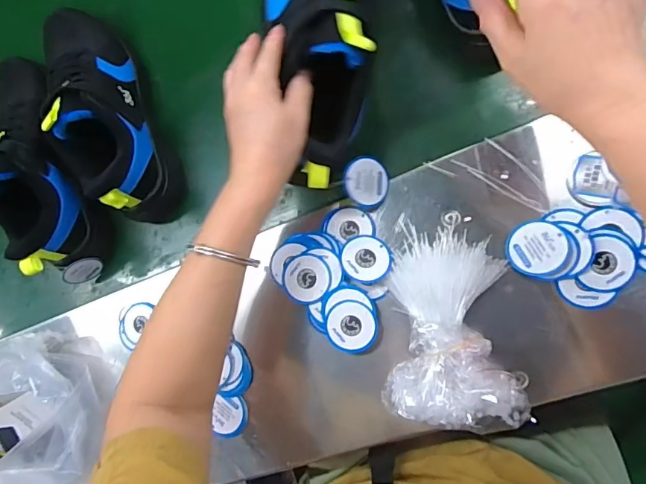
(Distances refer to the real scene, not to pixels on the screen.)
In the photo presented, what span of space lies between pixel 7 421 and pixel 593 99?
602mm

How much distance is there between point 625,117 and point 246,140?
9.88 inches

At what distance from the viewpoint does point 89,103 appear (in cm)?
45.9

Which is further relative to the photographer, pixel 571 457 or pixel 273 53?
pixel 571 457

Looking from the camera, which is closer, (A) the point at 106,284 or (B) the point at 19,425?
(B) the point at 19,425

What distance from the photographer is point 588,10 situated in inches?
10.65

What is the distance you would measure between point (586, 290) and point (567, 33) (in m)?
0.232

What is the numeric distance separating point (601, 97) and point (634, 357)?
0.368 metres

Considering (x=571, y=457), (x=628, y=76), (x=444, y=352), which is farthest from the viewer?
(x=571, y=457)

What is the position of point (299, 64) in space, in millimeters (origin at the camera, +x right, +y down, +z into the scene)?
(-22, -152, 394)

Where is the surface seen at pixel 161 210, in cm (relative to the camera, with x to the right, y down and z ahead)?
(-19.8, -3.9, 54.2)

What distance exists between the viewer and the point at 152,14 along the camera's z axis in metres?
0.554

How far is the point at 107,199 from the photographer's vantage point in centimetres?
44.4

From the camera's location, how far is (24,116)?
0.513 m

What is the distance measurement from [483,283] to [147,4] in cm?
50.6

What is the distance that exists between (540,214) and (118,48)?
0.508 m

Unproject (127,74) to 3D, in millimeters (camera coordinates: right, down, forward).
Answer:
(-231, -198, 522)

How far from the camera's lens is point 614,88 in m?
0.272

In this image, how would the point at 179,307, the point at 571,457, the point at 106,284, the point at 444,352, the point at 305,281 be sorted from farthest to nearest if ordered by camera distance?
the point at 106,284 → the point at 571,457 → the point at 305,281 → the point at 444,352 → the point at 179,307

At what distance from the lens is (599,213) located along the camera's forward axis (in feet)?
1.377

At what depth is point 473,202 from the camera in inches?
17.52

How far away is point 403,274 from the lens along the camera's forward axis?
43.4 centimetres

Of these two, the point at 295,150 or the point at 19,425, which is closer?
the point at 295,150
